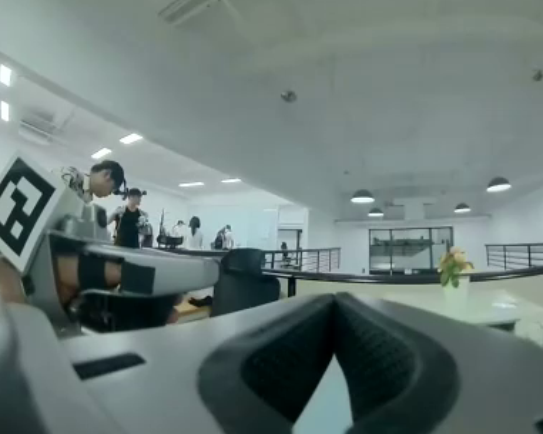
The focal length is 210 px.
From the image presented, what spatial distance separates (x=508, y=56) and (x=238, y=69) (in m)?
3.678

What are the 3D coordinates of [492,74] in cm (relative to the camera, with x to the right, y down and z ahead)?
(283.9, -189.8, 146.3)

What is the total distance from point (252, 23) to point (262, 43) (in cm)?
29.6

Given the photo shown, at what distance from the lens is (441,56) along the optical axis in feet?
5.378

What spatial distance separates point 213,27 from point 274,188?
9.073 feet

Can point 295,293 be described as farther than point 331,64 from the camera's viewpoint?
No

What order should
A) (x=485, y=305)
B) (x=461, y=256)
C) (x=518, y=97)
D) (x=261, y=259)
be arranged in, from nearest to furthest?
(x=485, y=305) → (x=461, y=256) → (x=261, y=259) → (x=518, y=97)

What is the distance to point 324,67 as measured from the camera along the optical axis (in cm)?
241.7

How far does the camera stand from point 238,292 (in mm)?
1259

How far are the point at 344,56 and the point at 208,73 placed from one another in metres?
1.738

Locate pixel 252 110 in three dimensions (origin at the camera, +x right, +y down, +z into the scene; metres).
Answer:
(-0.334, -1.558, 3.004)

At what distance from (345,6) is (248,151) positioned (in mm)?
2367

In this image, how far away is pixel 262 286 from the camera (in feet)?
3.865

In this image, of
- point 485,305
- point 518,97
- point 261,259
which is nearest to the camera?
point 485,305

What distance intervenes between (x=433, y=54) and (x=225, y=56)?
107.27 inches

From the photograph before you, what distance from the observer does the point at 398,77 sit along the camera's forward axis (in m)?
2.213

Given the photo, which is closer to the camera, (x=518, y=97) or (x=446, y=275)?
(x=446, y=275)

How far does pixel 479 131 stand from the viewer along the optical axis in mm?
2446

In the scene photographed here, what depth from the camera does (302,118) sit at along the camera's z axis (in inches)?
136.56

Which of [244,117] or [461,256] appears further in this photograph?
[244,117]

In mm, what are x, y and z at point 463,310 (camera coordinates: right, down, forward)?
(438, 251, 367)

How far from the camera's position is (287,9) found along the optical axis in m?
1.729

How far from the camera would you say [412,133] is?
3.158m
